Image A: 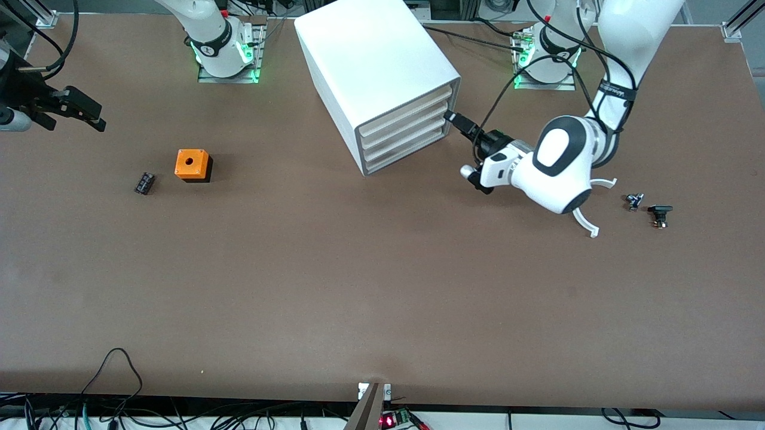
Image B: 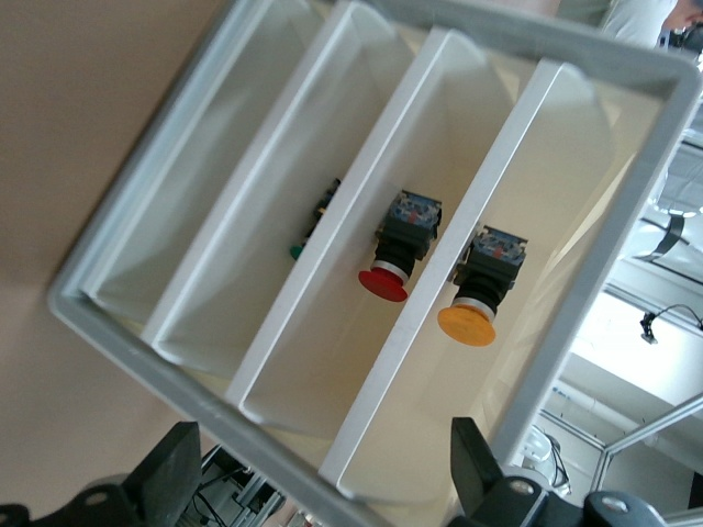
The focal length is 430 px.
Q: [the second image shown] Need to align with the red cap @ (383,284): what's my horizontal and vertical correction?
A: 0.030 m right / 0.039 m up
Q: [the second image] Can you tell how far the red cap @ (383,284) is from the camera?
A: 0.299 m
